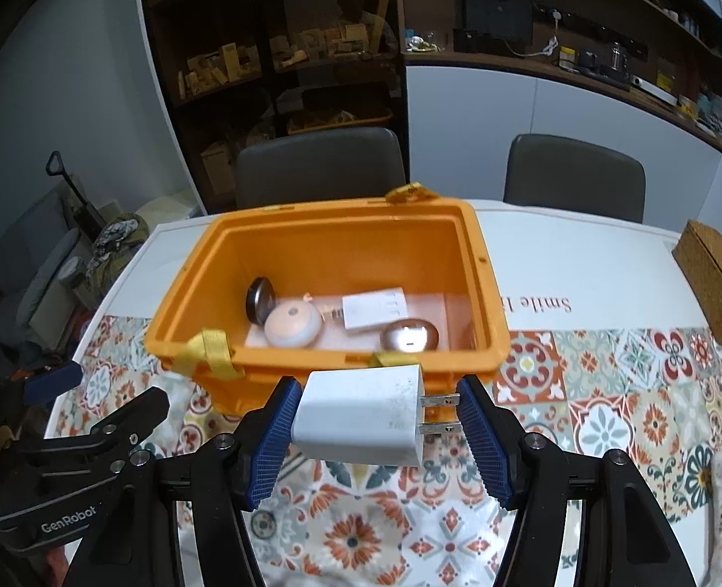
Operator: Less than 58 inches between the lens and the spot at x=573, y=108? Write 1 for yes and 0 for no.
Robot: 1
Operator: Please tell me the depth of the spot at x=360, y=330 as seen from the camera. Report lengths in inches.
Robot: 13.7 inches.
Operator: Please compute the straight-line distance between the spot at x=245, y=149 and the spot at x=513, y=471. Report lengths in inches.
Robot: 28.3 inches.
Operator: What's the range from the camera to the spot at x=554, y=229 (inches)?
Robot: 18.6 inches.
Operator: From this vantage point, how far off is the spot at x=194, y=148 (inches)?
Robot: 39.3 inches.
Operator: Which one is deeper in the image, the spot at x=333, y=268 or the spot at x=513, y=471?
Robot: The spot at x=333, y=268.
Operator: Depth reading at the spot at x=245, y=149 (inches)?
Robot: 23.6 inches.
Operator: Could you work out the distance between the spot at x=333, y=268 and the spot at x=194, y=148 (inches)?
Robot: 41.7 inches.
